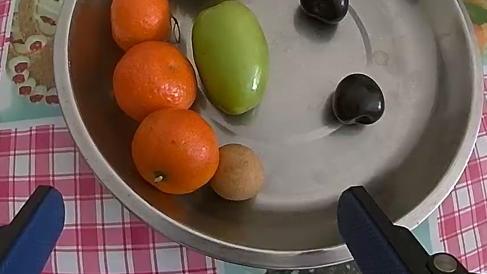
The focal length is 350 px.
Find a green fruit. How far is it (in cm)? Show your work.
Position in the image: (230, 43)
Endpoints: (215, 5), (249, 109)
Size in pixels = √((249 - 215)² + (109 - 5)²) = 109 px
True size ≈ 5.2 cm
Depth = focal length · true size / size in pixels = 350 · 5.2 / 109 = 16.7 cm
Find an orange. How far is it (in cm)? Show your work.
Position in the image: (176, 149)
Endpoints: (131, 151), (218, 151)
Size in pixels = 218 - 131 = 87 px
True size ≈ 3.5 cm
Depth = focal length · true size / size in pixels = 350 · 3.5 / 87 = 14.1 cm
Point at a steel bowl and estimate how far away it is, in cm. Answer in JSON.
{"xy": [405, 32], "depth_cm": 18.8}
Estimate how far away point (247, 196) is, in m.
0.150
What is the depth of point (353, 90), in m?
0.160
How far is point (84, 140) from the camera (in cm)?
14.3
